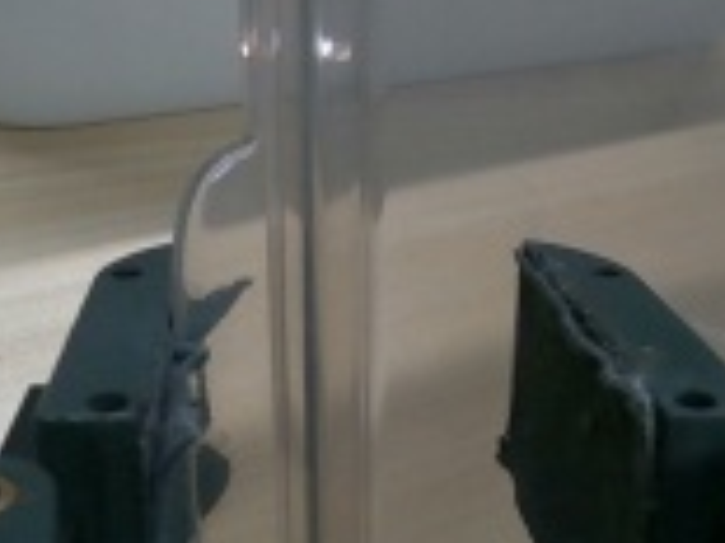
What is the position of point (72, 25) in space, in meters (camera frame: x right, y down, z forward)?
(-0.056, -0.047, 0.191)

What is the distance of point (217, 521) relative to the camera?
96mm

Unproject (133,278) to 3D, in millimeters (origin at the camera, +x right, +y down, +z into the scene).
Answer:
(-22, 1, 97)

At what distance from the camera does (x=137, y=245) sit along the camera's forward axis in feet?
0.71

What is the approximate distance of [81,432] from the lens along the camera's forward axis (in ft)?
0.23

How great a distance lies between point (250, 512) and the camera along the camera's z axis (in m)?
0.10

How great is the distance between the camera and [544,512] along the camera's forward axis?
97 millimetres

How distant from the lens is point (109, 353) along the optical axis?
81 millimetres

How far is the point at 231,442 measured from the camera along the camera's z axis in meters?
0.10

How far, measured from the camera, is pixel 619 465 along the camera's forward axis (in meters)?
0.08

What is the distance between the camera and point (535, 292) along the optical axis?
0.10m

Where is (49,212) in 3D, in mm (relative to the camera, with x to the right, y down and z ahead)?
(-66, -12, 209)
